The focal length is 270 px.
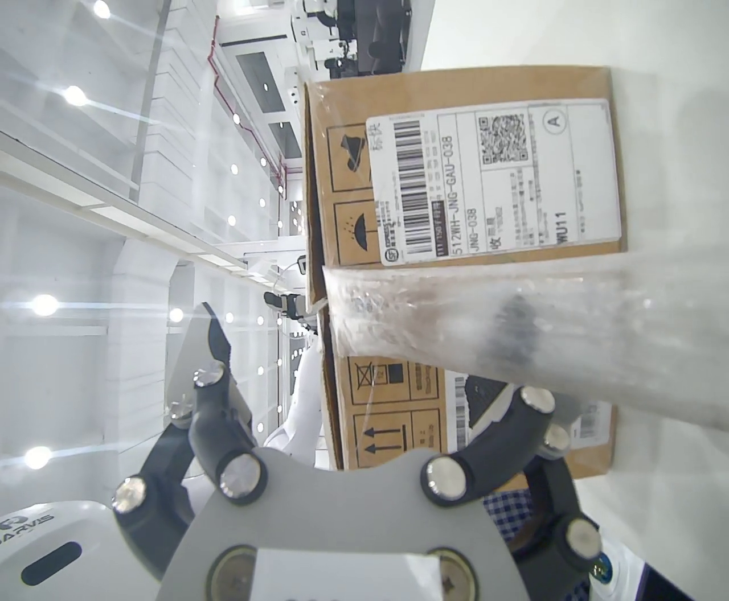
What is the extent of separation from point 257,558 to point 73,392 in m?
5.066

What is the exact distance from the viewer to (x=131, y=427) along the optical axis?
4040mm

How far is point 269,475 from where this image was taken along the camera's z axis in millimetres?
58

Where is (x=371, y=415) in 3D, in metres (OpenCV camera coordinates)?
(0.009, 0.068, 0.148)

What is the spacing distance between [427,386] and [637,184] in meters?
0.141

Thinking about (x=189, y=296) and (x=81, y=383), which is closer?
(x=81, y=383)

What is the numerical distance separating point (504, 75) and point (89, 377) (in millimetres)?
5199

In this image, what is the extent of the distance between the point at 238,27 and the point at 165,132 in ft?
8.299

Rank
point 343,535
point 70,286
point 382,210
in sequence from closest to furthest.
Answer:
1. point 343,535
2. point 382,210
3. point 70,286

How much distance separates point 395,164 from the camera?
0.134 m

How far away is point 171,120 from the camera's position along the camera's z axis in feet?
14.917

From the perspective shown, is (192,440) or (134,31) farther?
(134,31)

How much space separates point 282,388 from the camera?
706.0 centimetres

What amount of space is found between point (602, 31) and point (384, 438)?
241mm

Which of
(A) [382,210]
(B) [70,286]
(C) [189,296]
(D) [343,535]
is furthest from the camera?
(C) [189,296]

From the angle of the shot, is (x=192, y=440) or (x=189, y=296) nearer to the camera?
(x=192, y=440)

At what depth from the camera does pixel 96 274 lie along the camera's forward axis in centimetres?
373.4

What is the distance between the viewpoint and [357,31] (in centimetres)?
315.8

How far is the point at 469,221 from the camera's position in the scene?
134mm

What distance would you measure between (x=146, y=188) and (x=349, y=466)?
5.494 m

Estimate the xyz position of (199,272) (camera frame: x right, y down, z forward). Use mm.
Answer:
(-3205, -349, 5584)

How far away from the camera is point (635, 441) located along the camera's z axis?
0.422 ft

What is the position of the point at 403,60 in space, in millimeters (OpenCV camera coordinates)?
(658, -3058, 3459)
